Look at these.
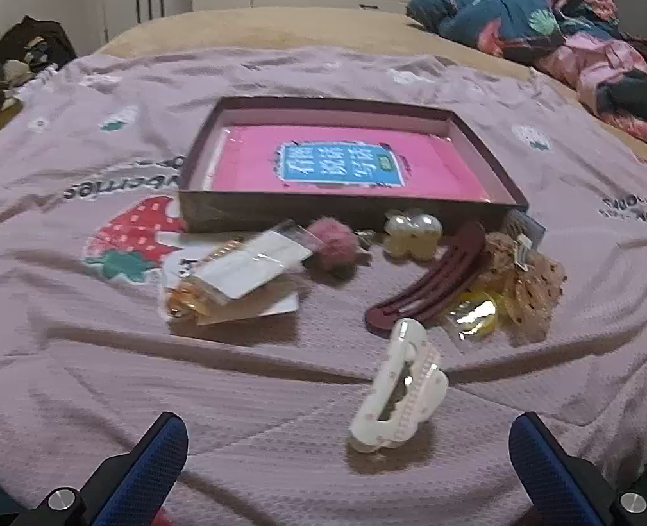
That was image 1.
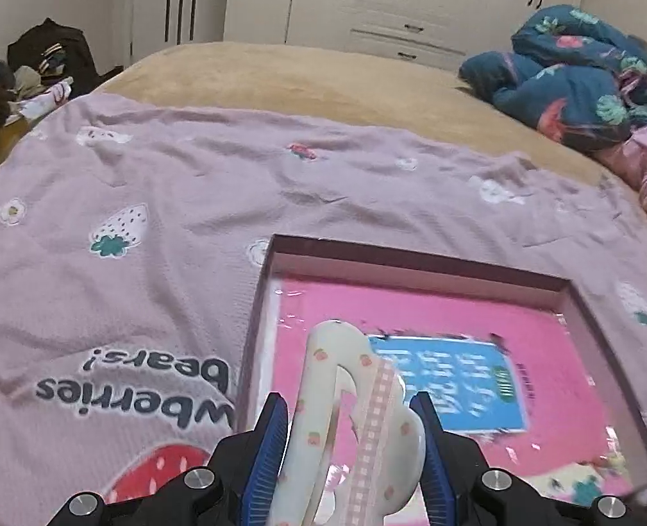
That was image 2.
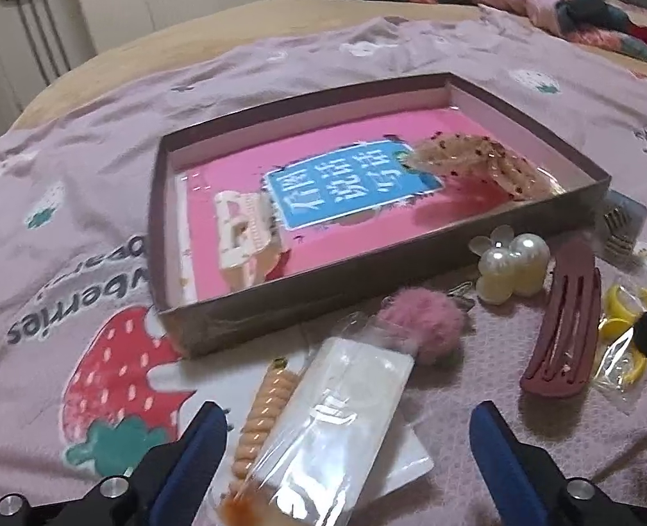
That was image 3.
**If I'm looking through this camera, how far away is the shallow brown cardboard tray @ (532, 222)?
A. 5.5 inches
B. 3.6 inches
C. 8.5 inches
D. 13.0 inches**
C

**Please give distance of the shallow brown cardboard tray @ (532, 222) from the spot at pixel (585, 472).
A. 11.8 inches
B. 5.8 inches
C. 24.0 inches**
B

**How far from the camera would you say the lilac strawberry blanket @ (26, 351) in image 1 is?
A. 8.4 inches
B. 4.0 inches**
A

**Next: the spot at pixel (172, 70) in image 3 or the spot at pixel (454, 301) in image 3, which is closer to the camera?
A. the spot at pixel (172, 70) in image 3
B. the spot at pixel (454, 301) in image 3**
B

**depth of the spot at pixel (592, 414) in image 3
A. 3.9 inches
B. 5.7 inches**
B

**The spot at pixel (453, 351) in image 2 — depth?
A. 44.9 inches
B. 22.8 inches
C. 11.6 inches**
C

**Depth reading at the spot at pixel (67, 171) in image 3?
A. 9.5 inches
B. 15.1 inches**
B

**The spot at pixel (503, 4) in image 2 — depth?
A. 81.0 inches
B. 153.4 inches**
A

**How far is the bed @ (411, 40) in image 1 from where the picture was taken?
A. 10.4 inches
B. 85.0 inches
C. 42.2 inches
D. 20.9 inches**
C

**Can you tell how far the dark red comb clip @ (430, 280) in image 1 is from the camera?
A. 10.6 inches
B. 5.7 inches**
A

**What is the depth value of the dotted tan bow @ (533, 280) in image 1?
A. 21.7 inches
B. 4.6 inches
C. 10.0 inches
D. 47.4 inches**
C

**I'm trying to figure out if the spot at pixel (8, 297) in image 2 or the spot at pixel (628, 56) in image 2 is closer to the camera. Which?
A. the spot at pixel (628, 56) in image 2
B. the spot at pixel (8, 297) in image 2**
B

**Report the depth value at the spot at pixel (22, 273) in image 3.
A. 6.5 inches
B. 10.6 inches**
B

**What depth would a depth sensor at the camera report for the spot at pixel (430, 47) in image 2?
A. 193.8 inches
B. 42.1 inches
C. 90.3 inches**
C

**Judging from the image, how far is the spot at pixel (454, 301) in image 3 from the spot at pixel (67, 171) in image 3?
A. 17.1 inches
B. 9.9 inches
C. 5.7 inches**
A

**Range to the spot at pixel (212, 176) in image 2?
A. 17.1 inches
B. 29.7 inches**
A

